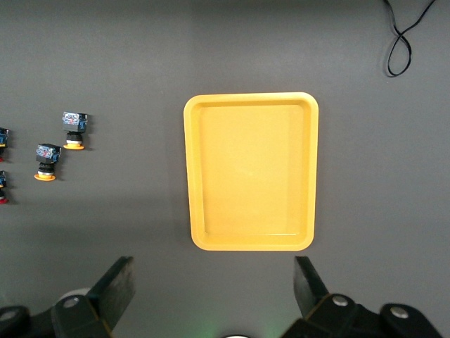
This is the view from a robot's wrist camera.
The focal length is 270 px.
10 centimeters wide hole, the yellow tray pass or not
no
